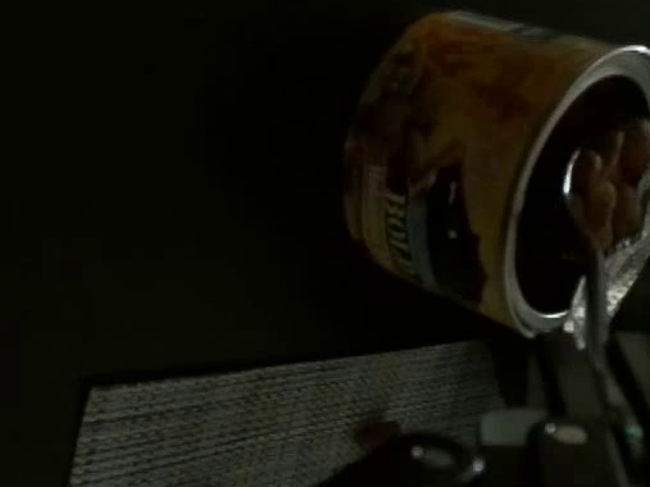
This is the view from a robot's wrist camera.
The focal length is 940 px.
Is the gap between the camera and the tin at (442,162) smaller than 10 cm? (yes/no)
No.
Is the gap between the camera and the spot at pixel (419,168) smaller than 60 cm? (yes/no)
Yes.
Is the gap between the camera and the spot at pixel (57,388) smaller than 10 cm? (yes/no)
No.
